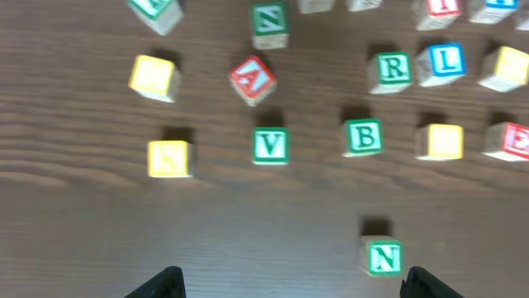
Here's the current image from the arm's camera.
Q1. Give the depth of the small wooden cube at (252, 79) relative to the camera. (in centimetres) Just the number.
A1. 30

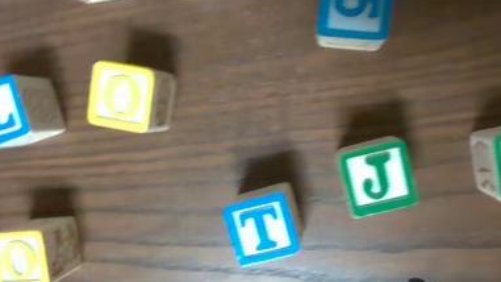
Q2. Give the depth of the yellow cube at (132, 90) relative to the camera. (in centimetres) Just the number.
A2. 20

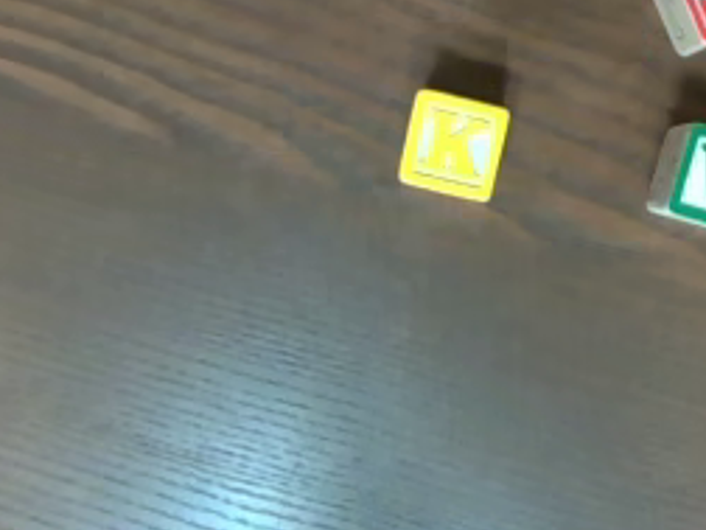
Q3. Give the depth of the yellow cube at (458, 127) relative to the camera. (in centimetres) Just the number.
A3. 29

